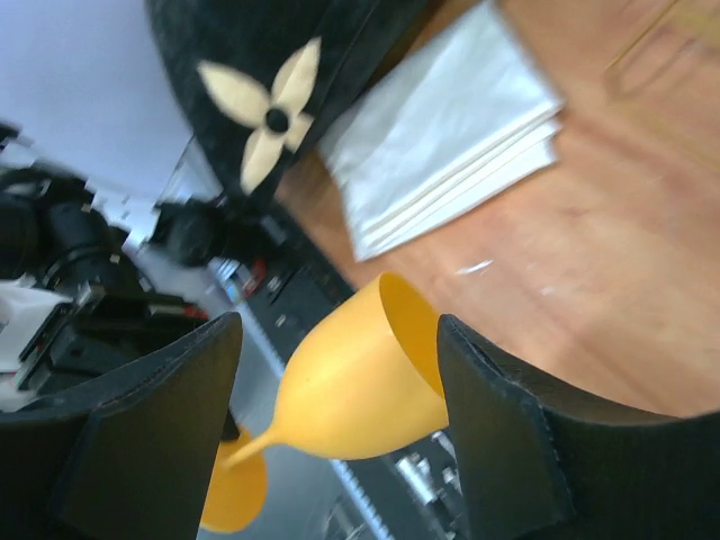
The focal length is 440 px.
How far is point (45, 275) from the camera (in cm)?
29.3
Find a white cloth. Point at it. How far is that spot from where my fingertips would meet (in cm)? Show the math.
Where the fingertips would meet: at (337, 324), depth ≈ 14.9 cm
White cloth: at (458, 124), depth ≈ 44.4 cm
Ahead = object depth - fingertip depth = 44.4 - 14.9 = 29.5 cm
Right of the fingertips ≈ 11.0 cm
Down from the fingertips ≈ -16.5 cm
Straight-line distance = √(ahead² + right² + down²) = √(29.5² + 11.0² + (-16.5)²) = 35.5 cm
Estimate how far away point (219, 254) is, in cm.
57.3
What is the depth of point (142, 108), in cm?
73.2
